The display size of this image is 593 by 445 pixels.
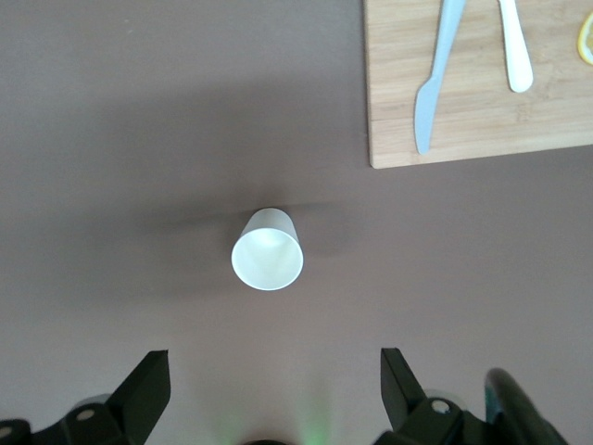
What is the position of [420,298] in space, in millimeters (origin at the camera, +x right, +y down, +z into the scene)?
(173, 107, 509)

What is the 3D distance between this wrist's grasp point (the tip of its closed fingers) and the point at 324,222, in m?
0.30

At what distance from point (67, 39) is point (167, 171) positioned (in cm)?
16.3

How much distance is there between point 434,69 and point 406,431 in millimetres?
373

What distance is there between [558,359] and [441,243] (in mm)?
307

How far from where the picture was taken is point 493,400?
11.1 cm

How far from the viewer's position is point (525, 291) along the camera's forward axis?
20.02 inches

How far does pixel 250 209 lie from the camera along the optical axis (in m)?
0.45

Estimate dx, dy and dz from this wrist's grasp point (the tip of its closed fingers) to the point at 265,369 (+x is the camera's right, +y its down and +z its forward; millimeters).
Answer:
(-41, 167, 394)

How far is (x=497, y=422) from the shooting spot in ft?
0.33

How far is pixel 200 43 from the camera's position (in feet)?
1.21

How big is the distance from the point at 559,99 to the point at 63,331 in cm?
70.6

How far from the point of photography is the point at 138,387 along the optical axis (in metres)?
0.12

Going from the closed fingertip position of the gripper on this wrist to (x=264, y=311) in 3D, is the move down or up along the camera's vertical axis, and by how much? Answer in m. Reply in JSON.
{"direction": "down", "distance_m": 0.064}

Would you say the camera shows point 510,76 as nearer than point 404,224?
Yes

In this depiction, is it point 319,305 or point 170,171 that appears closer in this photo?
point 170,171

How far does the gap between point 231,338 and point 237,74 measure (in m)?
0.36

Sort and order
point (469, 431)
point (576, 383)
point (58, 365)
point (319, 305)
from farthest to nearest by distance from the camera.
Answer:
point (576, 383) > point (58, 365) > point (319, 305) > point (469, 431)

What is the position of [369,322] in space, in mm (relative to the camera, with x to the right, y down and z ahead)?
(103, 144, 524)

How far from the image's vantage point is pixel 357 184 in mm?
436

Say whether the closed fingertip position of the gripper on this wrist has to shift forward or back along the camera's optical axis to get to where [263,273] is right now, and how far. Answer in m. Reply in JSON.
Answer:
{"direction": "forward", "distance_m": 0.253}

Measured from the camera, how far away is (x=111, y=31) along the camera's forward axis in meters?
0.36

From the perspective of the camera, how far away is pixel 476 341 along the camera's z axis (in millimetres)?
545

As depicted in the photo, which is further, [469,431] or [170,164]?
[170,164]

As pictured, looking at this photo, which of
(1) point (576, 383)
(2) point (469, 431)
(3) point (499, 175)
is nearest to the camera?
(2) point (469, 431)

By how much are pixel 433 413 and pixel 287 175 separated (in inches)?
13.86

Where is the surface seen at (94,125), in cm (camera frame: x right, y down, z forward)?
(-23.0, -11.0, 39.9)
